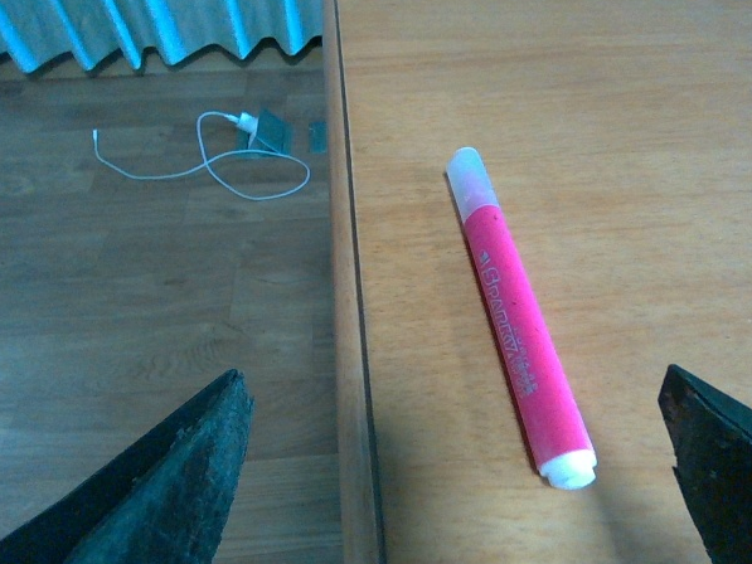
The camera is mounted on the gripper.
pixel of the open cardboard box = No open cardboard box visible.
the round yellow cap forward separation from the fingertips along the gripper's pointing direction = No round yellow cap in this image.
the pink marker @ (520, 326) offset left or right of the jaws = Right 0.027m.
